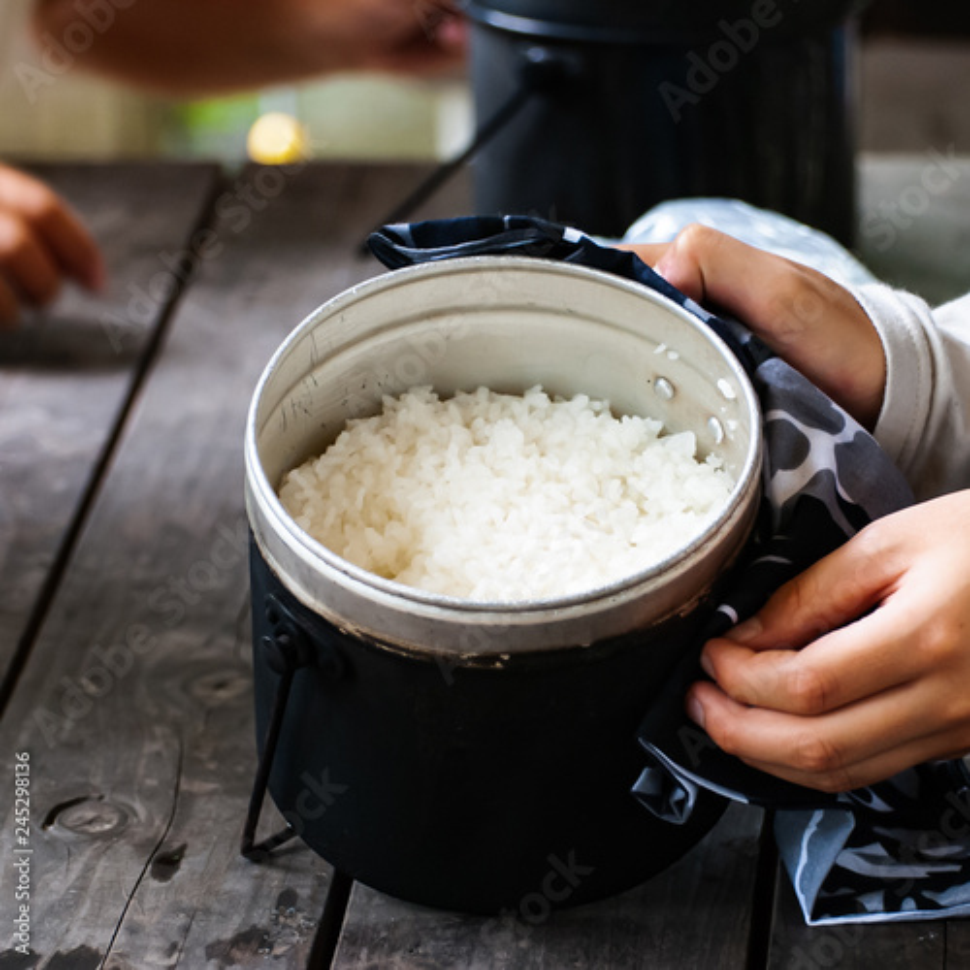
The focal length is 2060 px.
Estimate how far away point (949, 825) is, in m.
0.66
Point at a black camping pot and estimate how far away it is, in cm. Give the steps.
Pixel: (454, 676)
Opposite edges: (454, 908), (513, 257)
Size in pixels = sqrt((513 - 454)^2 + (908 - 257)^2) = 654 px
True size: about 19.6 cm
Depth = focal length * true size / size in pixels = 2060 * 19.6 / 654 = 61.7 cm
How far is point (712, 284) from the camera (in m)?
0.67
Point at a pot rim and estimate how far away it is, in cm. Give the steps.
Pixel: (454, 606)
Opposite edges: (249, 478), (761, 451)
Size in pixels = sqrt((761 - 249)^2 + (478 - 451)^2) = 513 px
True size: about 14.5 cm
Depth = focal length * true size / size in pixels = 2060 * 14.5 / 513 = 58.2 cm
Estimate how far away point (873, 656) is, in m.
0.59
